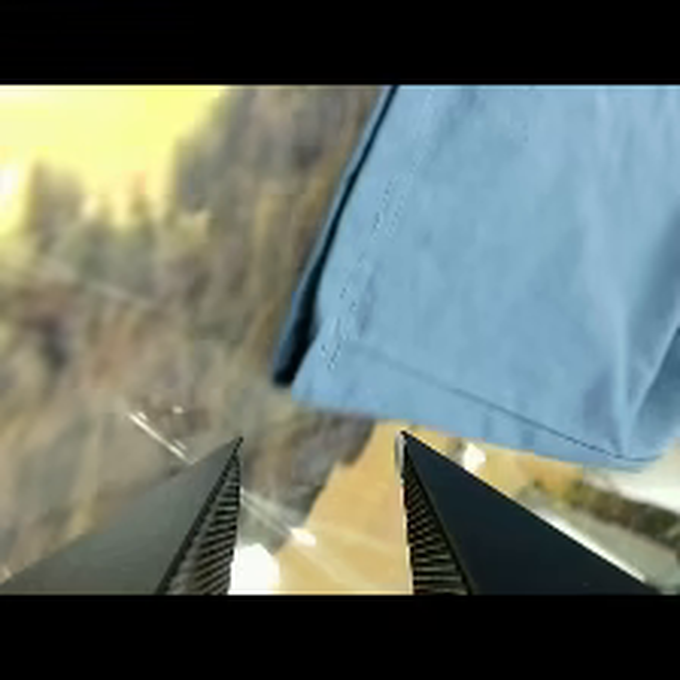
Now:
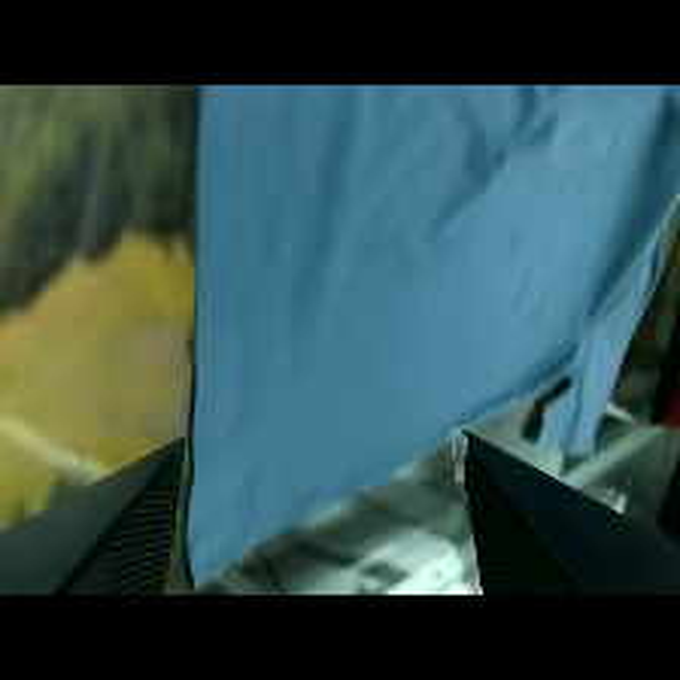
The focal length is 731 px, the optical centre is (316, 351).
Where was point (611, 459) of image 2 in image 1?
out of view
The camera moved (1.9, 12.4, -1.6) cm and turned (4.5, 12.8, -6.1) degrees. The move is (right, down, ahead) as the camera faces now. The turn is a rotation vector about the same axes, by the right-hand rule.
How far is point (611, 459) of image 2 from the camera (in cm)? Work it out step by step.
In image 1: out of view, so can't triangulate
Estimated depth ≈ 89.3 cm
